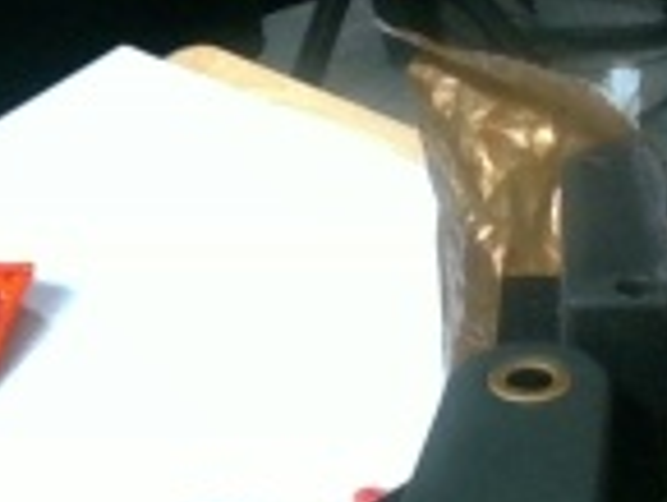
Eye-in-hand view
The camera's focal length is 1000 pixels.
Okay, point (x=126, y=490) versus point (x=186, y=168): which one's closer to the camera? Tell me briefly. Point (x=126, y=490) is nearer.
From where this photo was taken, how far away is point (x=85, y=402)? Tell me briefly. 0.501m, roughly.
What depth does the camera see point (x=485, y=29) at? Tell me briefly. Around 1.641m.
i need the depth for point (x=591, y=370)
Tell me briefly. Its depth is about 0.072m.
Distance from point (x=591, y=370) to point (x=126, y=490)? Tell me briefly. Straight line: 0.407m.
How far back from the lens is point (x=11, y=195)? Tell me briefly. That's 0.647m.
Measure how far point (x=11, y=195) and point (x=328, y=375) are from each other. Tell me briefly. Roughly 0.272m in a straight line.
